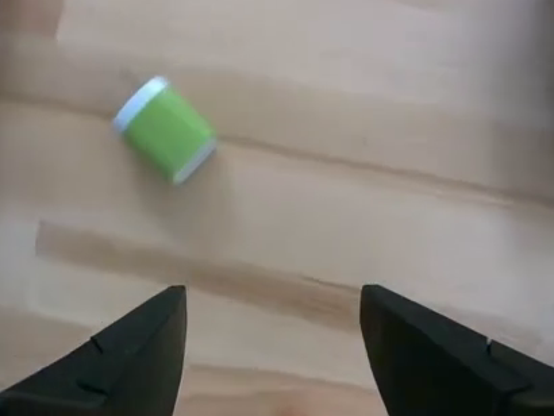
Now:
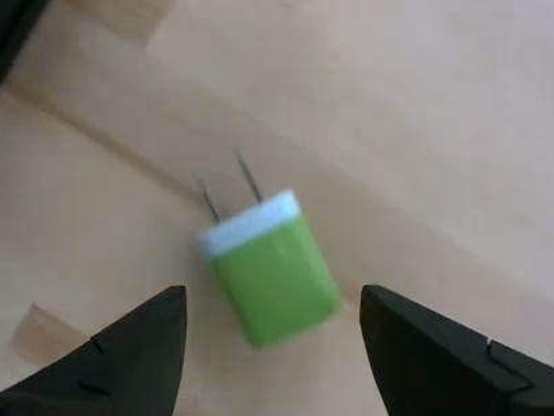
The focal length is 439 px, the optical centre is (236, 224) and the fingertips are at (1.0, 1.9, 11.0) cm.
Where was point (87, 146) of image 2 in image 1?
[41, 110]
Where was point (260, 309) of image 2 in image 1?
[163, 154]
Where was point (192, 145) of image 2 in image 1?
[104, 84]
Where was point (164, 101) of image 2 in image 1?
[79, 65]
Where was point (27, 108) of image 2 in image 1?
out of view
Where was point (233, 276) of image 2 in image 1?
[138, 137]
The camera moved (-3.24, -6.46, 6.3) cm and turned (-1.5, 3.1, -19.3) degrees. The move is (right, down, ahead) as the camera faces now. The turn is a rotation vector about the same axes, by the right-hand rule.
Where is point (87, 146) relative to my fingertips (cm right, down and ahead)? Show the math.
In image 1: (41, 110)
Lens distortion: small
With the camera's turn undone = (41, 110) rotated by (1.5, -3.1, 19.3) degrees = (63, 31)
Parallax in y = 31 − 146 = -115 px
Pixels from centre = 31 − 224 = -193 px
Depth = (focal length × move down − pixels from centre × move ahead) / parallax = (439 × (-6.46) − (-193) × 6.3) / (-115) = (-2835.94 − (-1215.9)) / (-115) = -1620.04 / (-115) = 14.1 cm
Right of the camera = (x − centre x) × depth / focal length = (87 − 236) × 14.1 / 439 = -4.8 cm
Down from the camera = (y − centre y) × depth / focal length = (146 − 224) × 14.1 / 439 = -2.5 cm
From the fingertips = (right, down, depth) − fingertips = (-4.8, -2.5, 14.1) − (1.0, 1.9, 11.0) = (-5.8, -4.4, 3.1) cm
Between the fingers? no
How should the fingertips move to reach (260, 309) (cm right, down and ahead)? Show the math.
In image 1: (163, 154)
Lens distortion: small
With the camera's turn undone = (163, 154) rotated by (1.5, -3.1, 19.3) degrees = (168, 117)
Parallax in y = 117 − 309 = -192 px
Pixels from centre = 117 − 224 = -107 px
Depth = (focal length × move down − pixels from centre × move ahead) / parallax = (439 × (-6.46) − (-107) × 6.3) / (-192) = (-2835.94 − (-674.1)) / (-192) = -2161.84 / (-192) = 11.3 cm
Right of the camera = (x − centre x) × depth / focal length = (260 − 236) × 11.3 / 439 = 0.6 cm
Down from the camera = (y − centre y) × depth / focal length = (309 − 224) × 11.3 / 439 = 2.2 cm
From the fingertips = (right, down, depth) − fingertips = (0.6, 2.2, 11.3) − (1.0, 1.9, 11.0) = (-0.4, 0.3, 0.3) cm
Between the fingers? yes
